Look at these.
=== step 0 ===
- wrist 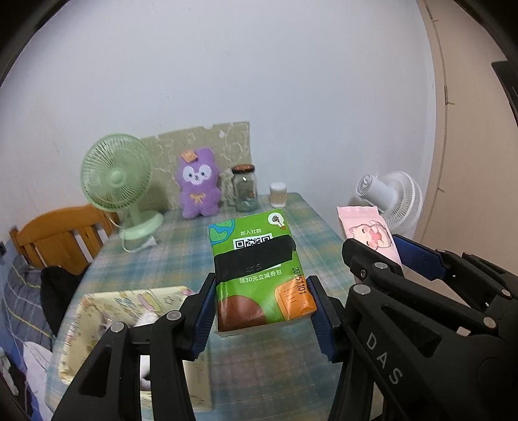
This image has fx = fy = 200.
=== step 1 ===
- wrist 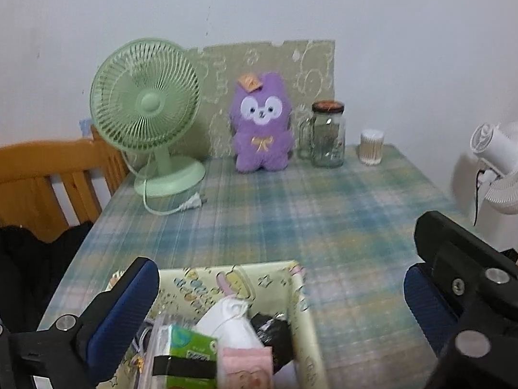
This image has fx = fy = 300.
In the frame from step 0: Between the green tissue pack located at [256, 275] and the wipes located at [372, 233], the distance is 9.4 centimetres.
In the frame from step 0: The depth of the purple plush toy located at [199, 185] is 57.9 centimetres.
